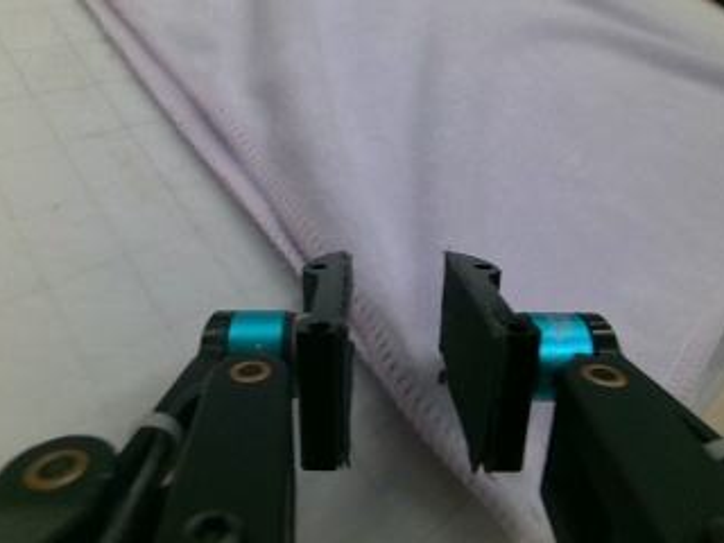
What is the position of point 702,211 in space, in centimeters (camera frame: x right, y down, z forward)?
(14.5, -2.6, 21.2)

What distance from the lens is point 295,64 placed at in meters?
0.18

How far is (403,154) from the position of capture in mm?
175

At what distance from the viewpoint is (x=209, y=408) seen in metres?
0.06

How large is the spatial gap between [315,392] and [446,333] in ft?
0.11

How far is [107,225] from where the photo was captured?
0.13 m

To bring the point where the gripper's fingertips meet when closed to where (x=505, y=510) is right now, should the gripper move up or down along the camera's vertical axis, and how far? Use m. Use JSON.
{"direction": "down", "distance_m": 0.038}

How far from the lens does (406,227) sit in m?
0.15

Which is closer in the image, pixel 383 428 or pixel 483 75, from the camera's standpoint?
pixel 383 428

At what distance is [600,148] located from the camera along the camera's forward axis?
0.709ft

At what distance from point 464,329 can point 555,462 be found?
26mm

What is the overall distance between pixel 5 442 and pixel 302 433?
0.07m

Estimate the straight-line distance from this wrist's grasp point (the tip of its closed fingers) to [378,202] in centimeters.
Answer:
5.1

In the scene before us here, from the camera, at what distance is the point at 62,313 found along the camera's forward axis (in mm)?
113

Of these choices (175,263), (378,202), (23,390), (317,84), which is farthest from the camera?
(317,84)

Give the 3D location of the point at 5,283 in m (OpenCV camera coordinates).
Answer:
(-0.084, 0.003, 0.113)

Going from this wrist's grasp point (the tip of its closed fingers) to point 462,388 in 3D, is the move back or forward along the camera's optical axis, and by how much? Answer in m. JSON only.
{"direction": "back", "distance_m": 0.025}

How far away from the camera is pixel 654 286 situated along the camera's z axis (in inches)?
6.89

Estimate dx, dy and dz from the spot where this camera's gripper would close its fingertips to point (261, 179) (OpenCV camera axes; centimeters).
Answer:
(-3.6, -3.4, 3.0)

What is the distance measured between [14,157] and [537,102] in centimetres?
20.1

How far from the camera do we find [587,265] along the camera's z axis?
0.17m

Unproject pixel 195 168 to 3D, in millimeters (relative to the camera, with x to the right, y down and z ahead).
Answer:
(-52, -32, 151)

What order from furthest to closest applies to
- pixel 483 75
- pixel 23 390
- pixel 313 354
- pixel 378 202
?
pixel 483 75
pixel 378 202
pixel 23 390
pixel 313 354

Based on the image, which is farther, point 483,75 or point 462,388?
point 483,75

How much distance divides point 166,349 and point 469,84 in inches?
6.56

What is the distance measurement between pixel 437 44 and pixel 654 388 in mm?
195

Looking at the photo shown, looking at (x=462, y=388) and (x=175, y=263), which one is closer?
(x=462, y=388)
